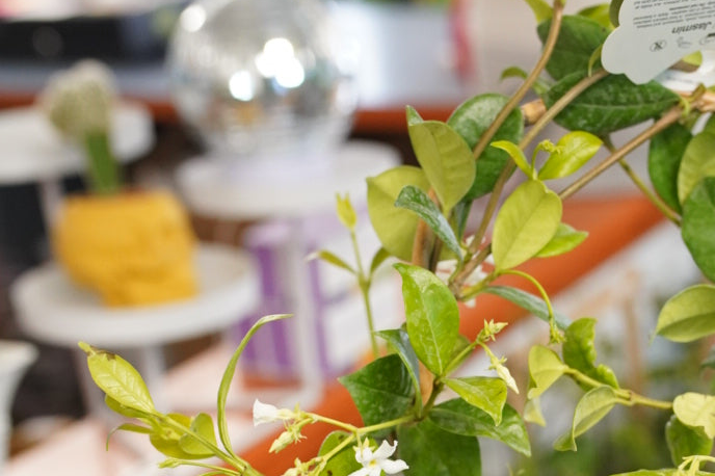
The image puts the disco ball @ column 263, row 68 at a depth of 199 cm.
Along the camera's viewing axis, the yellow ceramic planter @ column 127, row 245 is 181 cm out.
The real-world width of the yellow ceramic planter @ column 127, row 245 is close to 12 cm.
